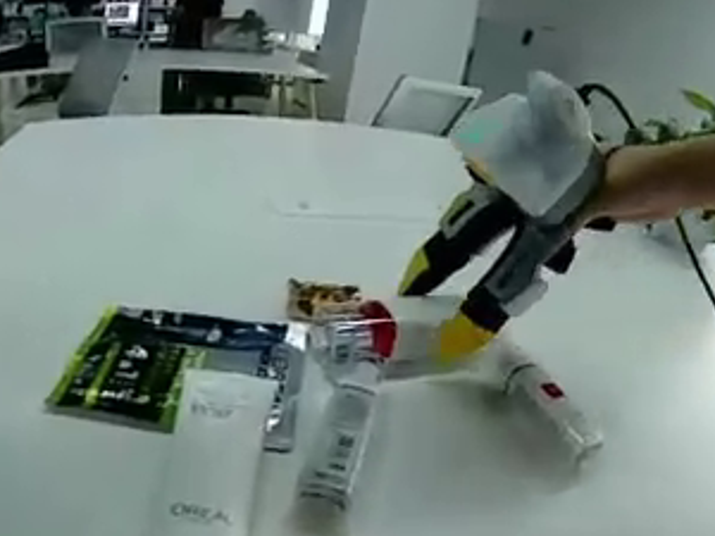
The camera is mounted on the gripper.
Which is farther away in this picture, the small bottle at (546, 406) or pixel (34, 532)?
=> The small bottle at (546, 406).
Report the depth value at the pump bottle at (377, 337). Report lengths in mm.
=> 349 mm.
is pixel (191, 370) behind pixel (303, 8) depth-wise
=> No.
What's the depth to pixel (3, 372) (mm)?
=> 277 mm.
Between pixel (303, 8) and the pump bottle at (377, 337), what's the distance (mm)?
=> 6276 mm.
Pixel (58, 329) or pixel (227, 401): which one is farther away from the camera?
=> Pixel (58, 329).
